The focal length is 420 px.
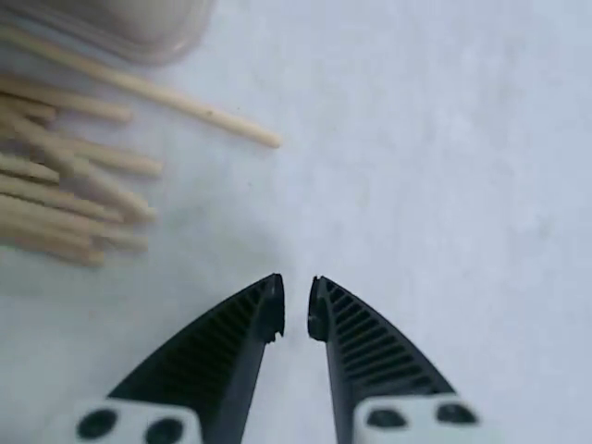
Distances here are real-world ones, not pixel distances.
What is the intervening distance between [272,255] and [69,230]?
7.2 centimetres

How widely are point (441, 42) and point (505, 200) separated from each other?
0.069 m

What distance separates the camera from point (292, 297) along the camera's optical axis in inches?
6.38

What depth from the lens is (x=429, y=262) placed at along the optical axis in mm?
168

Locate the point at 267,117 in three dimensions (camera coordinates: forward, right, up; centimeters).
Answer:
(15.7, -1.4, 3.9)

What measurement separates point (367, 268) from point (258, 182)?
0.178 ft

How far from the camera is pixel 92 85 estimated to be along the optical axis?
0.491 feet

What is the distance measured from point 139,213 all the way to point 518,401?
0.174 m

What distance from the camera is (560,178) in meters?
0.177

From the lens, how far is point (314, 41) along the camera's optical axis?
159 mm

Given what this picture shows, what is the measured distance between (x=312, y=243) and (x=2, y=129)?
0.372 feet

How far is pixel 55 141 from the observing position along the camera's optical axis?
14.5cm

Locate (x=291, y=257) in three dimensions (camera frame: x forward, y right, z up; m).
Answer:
(0.161, -0.005, -0.014)

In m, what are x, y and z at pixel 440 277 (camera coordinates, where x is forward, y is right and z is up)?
(0.169, 0.055, -0.023)

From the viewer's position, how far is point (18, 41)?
5.57 inches

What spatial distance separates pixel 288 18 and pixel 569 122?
125 millimetres

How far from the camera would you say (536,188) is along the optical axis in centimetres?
17.5

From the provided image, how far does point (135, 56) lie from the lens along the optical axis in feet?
0.491
